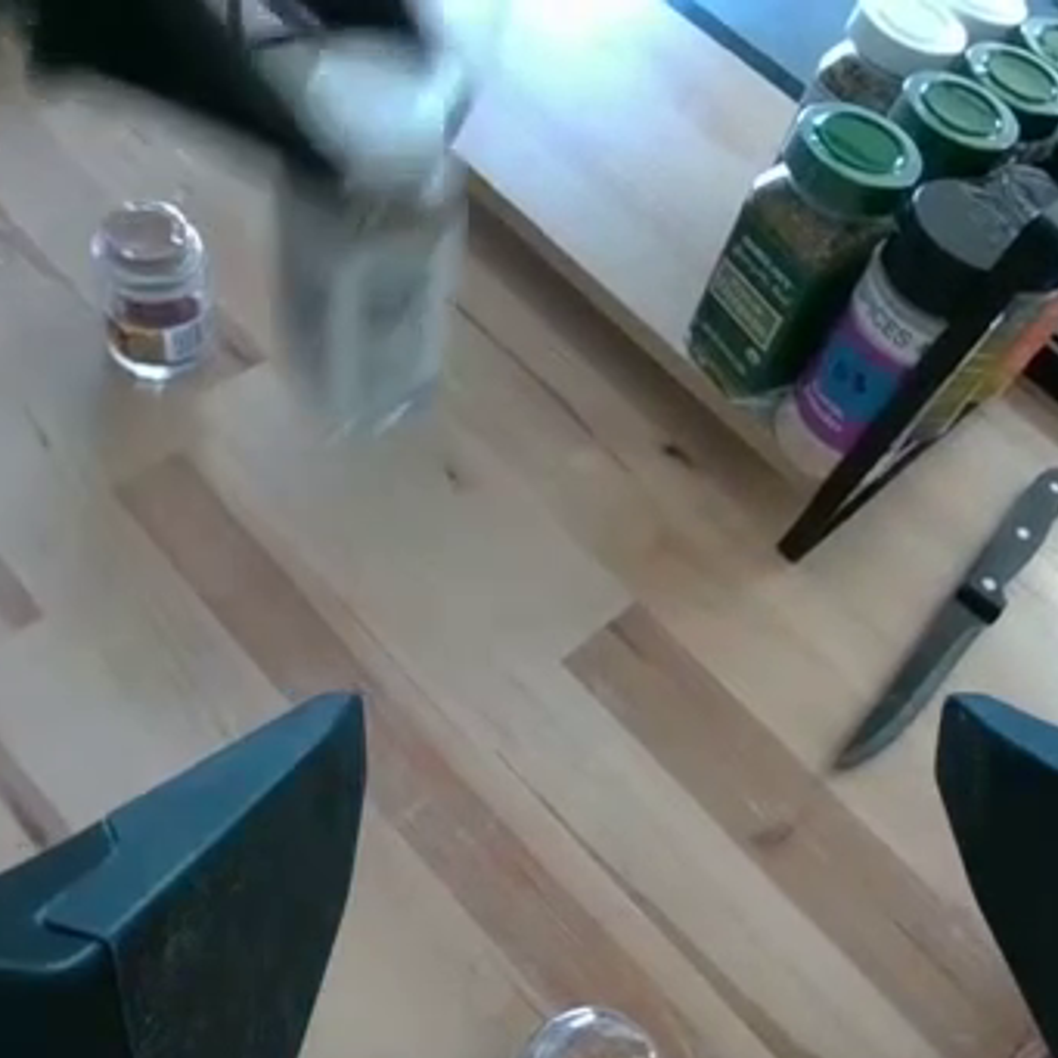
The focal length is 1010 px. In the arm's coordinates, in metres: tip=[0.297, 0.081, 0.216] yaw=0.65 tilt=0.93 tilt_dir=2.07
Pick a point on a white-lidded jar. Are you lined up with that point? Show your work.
White-lidded jar: at (857, 63)
Spot straight below the gripper: (442, 1015)
Error right in the image ≈ 0.129 m
Error up in the image ≈ 0.333 m
Image right, in the arm's axes = (cos(yaw), sin(yaw)) = (cos(0.65), sin(0.65)) = (0.796, 0.605)
Image up, in the arm's axes = (-sin(yaw), cos(yaw)) = (-0.605, 0.796)
Move = error right × image right + error up × image up = 0.129 × (0.796, 0.605) + 0.333 × (-0.605, 0.796) = (-0.099, 0.343) m
Target = tip + move = (0.297, 0.081) + (-0.099, 0.343) = (0.198, 0.424) m
Distance to move = √((-0.099)² + 0.343²) = 0.357 m
Lined up (within 0.02 m)? 0.357 ≥ 0.02, so no
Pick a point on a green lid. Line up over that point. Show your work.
Green lid: at (954, 113)
Spot straight below the gripper: (442, 1015)
Error right in the image ≈ 0.149 m
Error up in the image ≈ 0.281 m
Image right, in the arm's axes = (cos(yaw), sin(yaw)) = (cos(0.65), sin(0.65)) = (0.796, 0.605)
Image up, in the arm's axes = (-sin(yaw), cos(yaw)) = (-0.605, 0.796)
Move = error right × image right + error up × image up = 0.149 × (0.796, 0.605) + 0.281 × (-0.605, 0.796) = (-0.051, 0.314) m
Target = tip + move = (0.297, 0.081) + (-0.051, 0.314) = (0.246, 0.395) m
Distance to move = √((-0.051)² + 0.314²) = 0.318 m
Lined up already (within 0.02 m)? 0.318 ≥ 0.02, so no
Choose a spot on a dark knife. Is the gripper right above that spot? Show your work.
Dark knife: at (972, 606)
Spot straight below the gripper: (442, 1015)
Error right in the image ≈ 0.215 m
Error up in the image ≈ 0.168 m
Image right, in the arm's axes = (cos(yaw), sin(yaw)) = (cos(0.65), sin(0.65)) = (0.796, 0.605)
Image up, in the arm's axes = (-sin(yaw), cos(yaw)) = (-0.605, 0.796)
Move = error right × image right + error up × image up = 0.215 × (0.796, 0.605) + 0.168 × (-0.605, 0.796) = (0.070, 0.264) m
Target = tip + move = (0.297, 0.081) + (0.070, 0.264) = (0.367, 0.345) m
Distance to move = √(0.070² + 0.264²) = 0.273 m
Lined up (within 0.02 m)? 0.273 ≥ 0.02, so no
